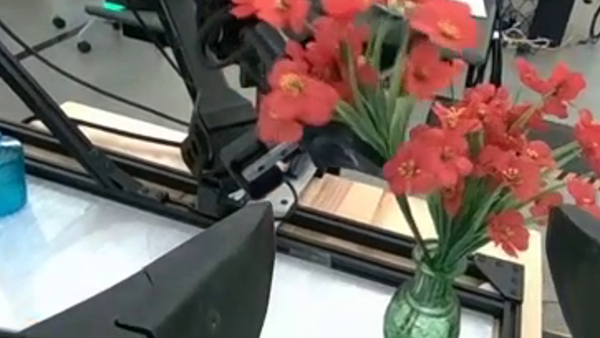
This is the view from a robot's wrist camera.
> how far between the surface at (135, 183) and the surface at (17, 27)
Approx. 117.3 in.
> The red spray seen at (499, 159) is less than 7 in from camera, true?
Nope.
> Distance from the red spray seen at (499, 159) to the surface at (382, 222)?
Approx. 14.7 in.
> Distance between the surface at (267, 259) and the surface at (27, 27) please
Approx. 140.9 in.
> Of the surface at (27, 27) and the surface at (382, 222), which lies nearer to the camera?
The surface at (382, 222).
